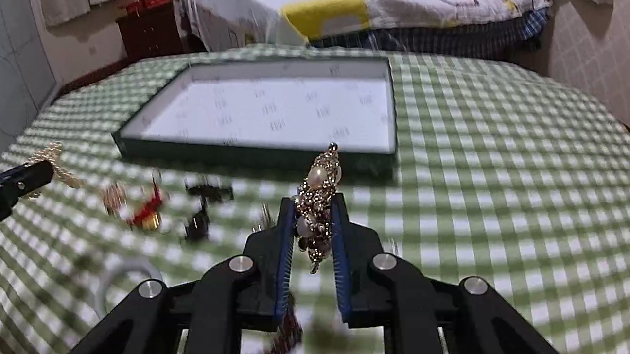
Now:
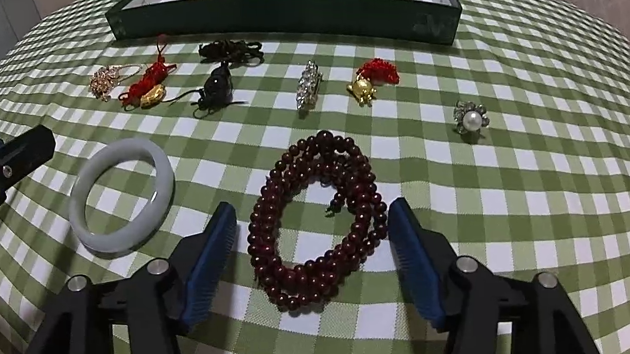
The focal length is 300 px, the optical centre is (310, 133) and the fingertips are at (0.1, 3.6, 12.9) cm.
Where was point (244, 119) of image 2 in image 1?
[215, 250]
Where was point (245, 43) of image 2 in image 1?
[218, 187]
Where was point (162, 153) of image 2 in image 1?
[157, 273]
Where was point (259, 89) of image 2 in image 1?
[227, 225]
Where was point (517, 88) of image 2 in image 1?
[445, 217]
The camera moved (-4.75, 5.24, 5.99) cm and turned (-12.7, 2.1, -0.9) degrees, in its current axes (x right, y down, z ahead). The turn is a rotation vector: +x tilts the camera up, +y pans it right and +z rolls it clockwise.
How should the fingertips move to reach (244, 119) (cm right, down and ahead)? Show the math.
In image 1: (215, 250)
Lens distortion: too large to triangulate
Estimated depth ≈ 16.9 cm
Right of the camera = (x - centre x) × depth / focal length = (244 - 310) × 16.9 / 300 = -3.7 cm
Down from the camera = (y - centre y) × depth / focal length = (119 - 133) × 16.9 / 300 = -0.8 cm
Offset = (right, down, depth) - fingertips = (-3.7, -0.8, 16.9) - (0.1, 3.6, 12.9) = (-3.8, -4.4, 4.0) cm
If I closed now, would that point be between the fingertips? no
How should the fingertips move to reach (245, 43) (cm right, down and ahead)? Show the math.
In image 1: (218, 187)
Lens distortion: too large to triangulate
Estimated depth ≈ 20.5 cm
Right of the camera ≈ -4.7 cm
Down from the camera ≈ -6.5 cm
Offset = (right, down, depth) - fingertips = (-4.7, -6.5, 20.5) - (0.1, 3.6, 12.9) = (-4.8, -10.1, 7.6) cm
If I closed now, would that point be between the fingertips? no
